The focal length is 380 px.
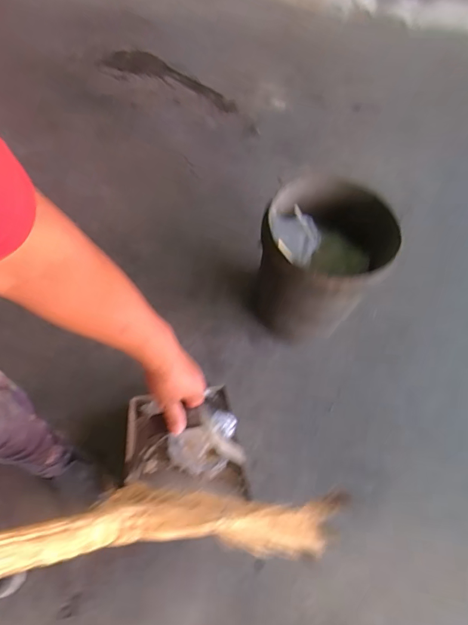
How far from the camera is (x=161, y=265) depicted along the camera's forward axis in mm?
1276

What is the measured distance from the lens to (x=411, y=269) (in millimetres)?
1273

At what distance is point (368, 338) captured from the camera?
109.4 cm

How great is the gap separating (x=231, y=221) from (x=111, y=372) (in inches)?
26.46

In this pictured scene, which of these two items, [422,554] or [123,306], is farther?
[422,554]

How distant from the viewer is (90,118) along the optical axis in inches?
59.45

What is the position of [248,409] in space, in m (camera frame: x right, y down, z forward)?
(0.037, 0.256, 1.005)

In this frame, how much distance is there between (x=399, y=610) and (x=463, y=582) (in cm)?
15.7

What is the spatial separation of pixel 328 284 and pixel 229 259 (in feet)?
1.766

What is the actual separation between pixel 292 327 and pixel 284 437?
28.9cm

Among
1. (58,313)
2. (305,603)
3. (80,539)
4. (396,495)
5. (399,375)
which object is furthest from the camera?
(399,375)

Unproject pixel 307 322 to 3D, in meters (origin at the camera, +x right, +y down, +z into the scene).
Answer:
(0.193, 0.026, 0.997)

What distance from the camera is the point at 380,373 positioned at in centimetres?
104.7

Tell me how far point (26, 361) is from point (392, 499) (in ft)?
3.311

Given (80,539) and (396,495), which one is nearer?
(80,539)

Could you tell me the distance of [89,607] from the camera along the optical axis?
2.640 feet

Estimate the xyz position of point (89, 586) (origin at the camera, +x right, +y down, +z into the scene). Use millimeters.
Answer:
(-310, 589, 818)

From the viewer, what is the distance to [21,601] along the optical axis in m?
0.795

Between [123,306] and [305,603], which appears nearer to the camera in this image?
[123,306]

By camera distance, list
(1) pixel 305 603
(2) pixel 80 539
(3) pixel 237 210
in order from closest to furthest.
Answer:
1. (2) pixel 80 539
2. (1) pixel 305 603
3. (3) pixel 237 210

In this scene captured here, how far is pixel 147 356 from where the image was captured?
0.421m

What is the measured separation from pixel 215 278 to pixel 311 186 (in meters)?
0.450

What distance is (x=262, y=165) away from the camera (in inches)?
56.73
